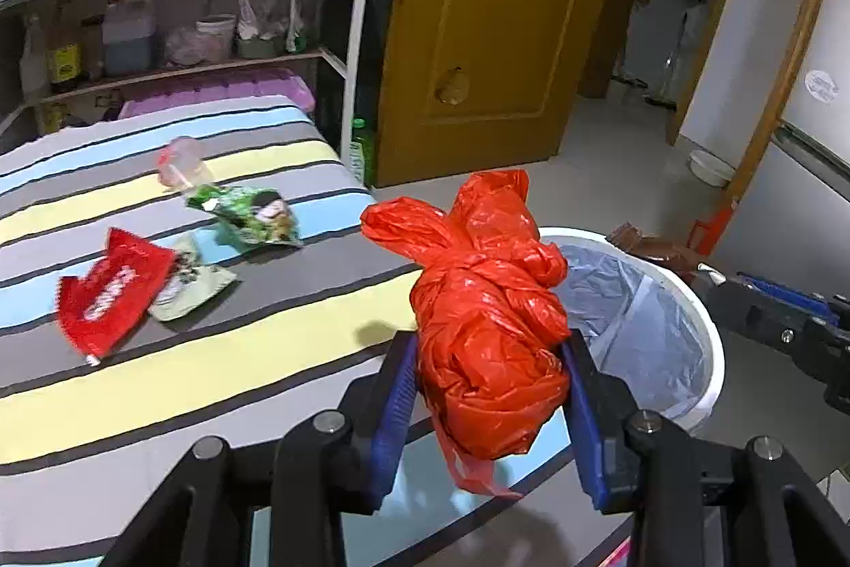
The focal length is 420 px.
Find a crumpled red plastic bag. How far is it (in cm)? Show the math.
Location: (492, 310)
Opposite edges: (417, 360), (563, 307)
Size in pixels = √((563 − 417)² + (360 − 307)²) = 155 px
Real size ≈ 4.3 cm
Distance from the camera = focal length × real size / size in pixels = 420 × 4.3 / 155 = 11.7 cm
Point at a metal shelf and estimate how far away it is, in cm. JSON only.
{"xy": [357, 26], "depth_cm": 86.2}
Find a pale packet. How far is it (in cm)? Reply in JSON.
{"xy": [192, 289], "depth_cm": 20.1}
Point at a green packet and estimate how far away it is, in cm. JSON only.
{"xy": [253, 221], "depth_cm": 23.0}
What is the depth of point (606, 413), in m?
0.08
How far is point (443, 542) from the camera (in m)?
0.14
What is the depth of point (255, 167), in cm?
33.0
